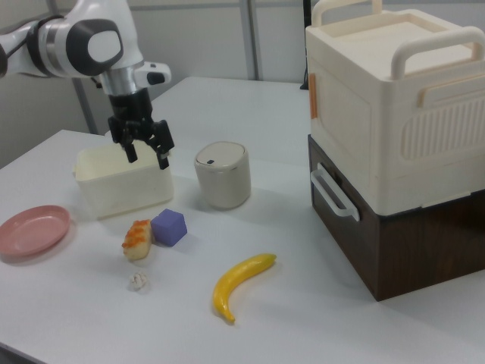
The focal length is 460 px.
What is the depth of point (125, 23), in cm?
80.5
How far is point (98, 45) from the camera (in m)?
0.743
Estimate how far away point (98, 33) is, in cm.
73.9
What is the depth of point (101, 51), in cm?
75.0
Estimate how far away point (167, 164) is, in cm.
93.3
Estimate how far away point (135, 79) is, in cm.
84.3
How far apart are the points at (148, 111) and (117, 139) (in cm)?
11.8
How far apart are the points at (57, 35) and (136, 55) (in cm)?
14.9
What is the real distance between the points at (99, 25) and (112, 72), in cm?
9.8
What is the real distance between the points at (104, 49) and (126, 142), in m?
0.243
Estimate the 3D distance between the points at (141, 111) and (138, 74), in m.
0.071
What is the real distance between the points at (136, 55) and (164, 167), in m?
0.224
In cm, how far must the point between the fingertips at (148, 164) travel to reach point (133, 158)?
4.4
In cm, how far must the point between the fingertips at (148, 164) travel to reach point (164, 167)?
5.2
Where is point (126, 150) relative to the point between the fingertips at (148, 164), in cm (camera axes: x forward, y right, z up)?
0.1, -4.8, 2.9
